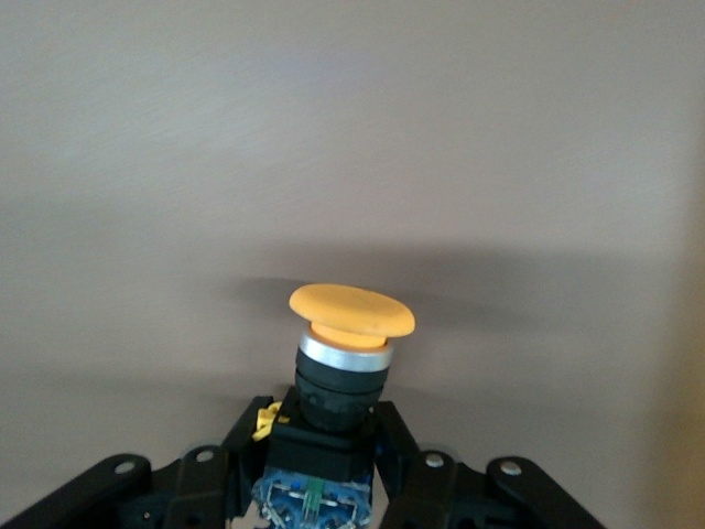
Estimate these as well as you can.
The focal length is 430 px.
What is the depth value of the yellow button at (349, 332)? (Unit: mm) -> 117 mm
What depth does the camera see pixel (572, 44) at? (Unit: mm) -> 154 mm
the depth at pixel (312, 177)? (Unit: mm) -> 158 mm
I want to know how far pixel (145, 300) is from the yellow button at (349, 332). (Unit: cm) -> 9.0 cm
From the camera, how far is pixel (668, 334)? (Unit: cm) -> 17.0 cm
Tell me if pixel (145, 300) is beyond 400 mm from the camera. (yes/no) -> no
